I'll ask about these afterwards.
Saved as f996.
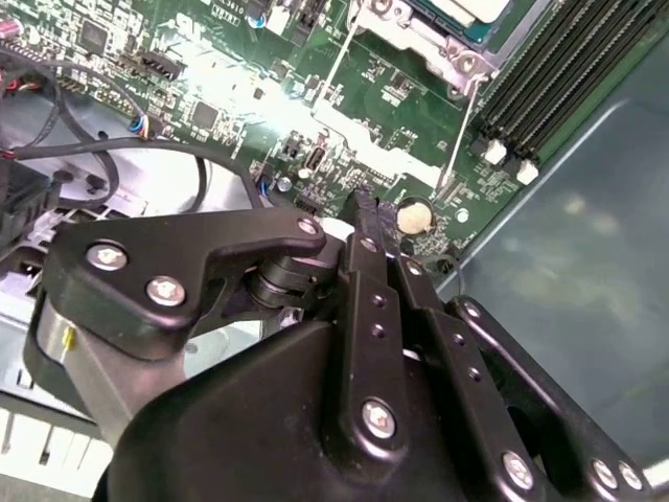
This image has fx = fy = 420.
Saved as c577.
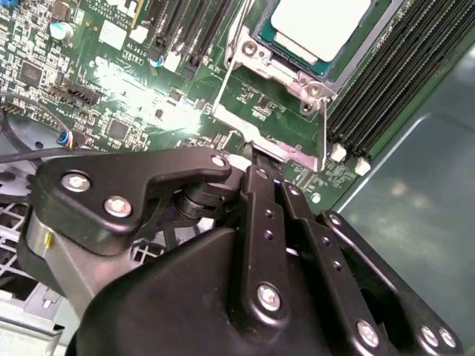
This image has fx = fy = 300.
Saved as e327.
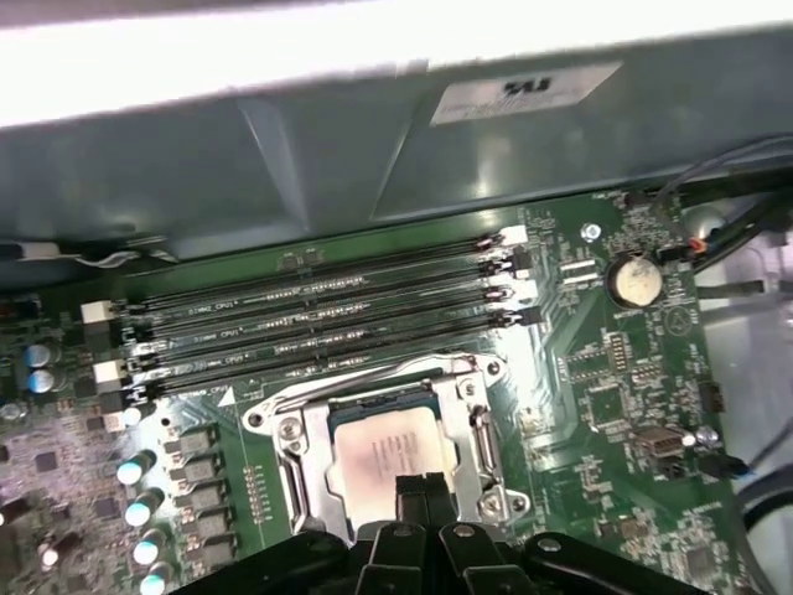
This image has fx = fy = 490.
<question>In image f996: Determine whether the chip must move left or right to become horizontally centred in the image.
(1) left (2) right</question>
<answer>2</answer>
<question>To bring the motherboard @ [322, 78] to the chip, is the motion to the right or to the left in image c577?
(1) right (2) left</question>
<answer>2</answer>
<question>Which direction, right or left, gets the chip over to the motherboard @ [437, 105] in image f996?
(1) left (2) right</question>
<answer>2</answer>
